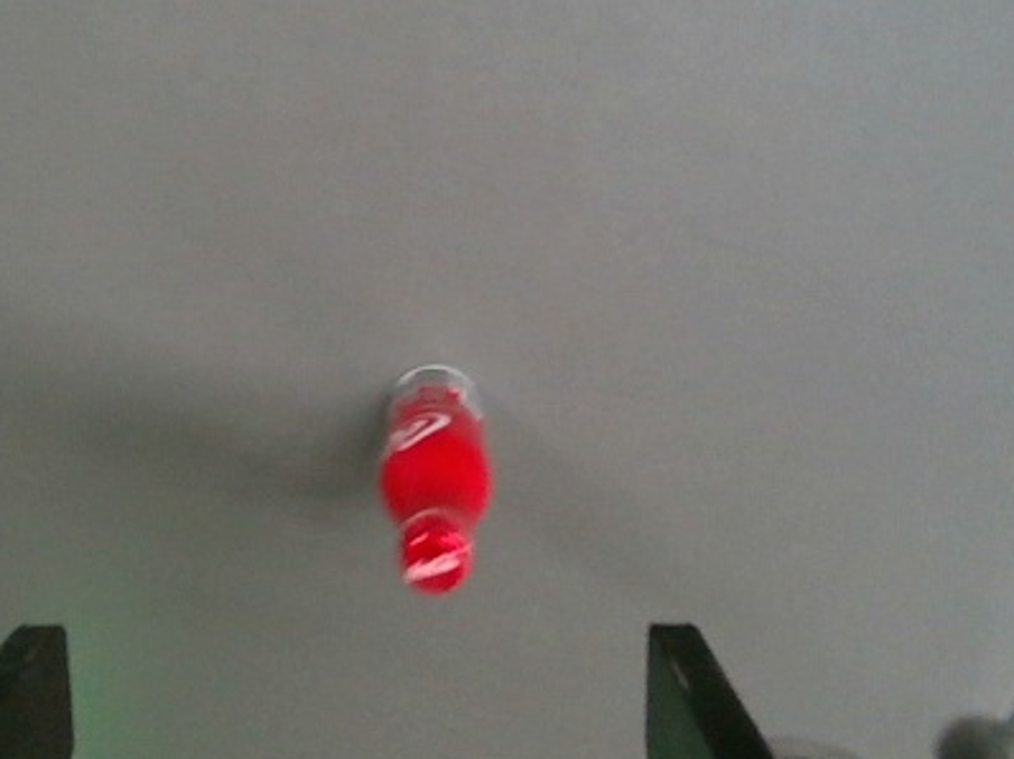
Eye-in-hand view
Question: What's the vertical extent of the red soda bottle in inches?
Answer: 6.1 inches.

